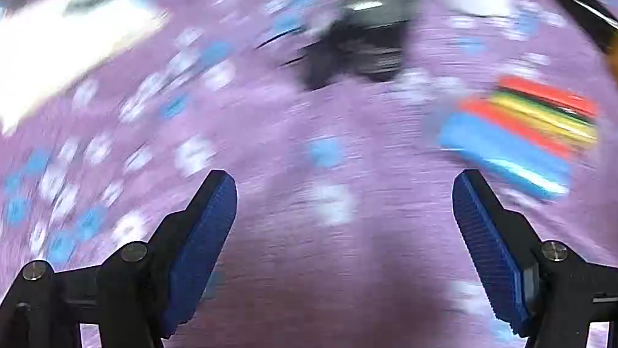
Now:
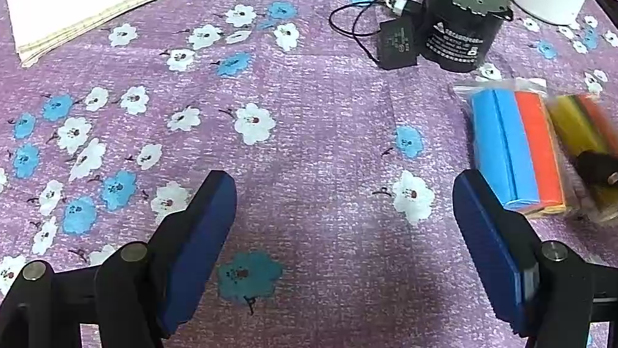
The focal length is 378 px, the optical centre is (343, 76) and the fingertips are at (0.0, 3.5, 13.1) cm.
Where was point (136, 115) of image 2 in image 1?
[100, 159]
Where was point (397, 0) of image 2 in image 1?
[320, 24]
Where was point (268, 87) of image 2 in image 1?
[208, 121]
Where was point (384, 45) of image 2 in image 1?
[312, 67]
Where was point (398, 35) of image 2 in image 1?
[323, 56]
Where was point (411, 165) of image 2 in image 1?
[328, 174]
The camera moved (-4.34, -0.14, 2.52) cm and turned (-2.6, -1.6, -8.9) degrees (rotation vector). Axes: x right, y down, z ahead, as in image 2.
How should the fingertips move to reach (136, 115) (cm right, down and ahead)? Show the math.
In image 1: (100, 159)
Lens distortion: too large to triangulate
Estimated depth ≈ 18.7 cm
Right of the camera ≈ -11.5 cm
Down from the camera ≈ 2.1 cm
Offset = (right, down, depth) − fingertips = (-11.5, 2.1, 18.7) − (0.0, 3.5, 13.1) = (-11.5, -1.4, 5.6) cm
Would the fingertips close on that exact spot? no
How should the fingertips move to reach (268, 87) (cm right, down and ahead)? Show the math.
In image 1: (208, 121)
Lens distortion: too large to triangulate
Estimated depth ≈ 21.8 cm
Right of the camera = (x − centre x) × depth ÷ focal length = (268 − 343) × 21.8 ÷ 378 = -4.3 cm
Down from the camera = (y − centre y) × depth ÷ focal length = (87 − 76) × 21.8 ÷ 378 = 0.6 cm
Offset = (right, down, depth) − fingertips = (-4.3, 0.6, 21.8) − (0.0, 3.5, 13.1) = (-4.3, -2.9, 8.7) cm
Would the fingertips close on that exact spot? no
